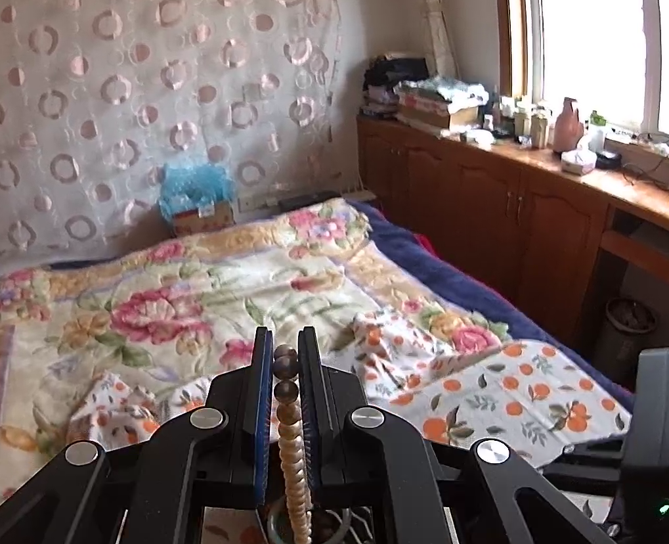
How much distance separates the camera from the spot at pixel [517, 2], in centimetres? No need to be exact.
151 centimetres
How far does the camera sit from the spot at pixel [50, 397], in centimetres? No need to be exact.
72 centimetres
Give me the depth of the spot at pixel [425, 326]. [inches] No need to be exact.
39 inches
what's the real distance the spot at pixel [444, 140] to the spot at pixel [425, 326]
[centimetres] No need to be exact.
105 centimetres
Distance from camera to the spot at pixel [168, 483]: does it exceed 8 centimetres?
no
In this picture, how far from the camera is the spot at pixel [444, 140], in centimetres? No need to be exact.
171 centimetres
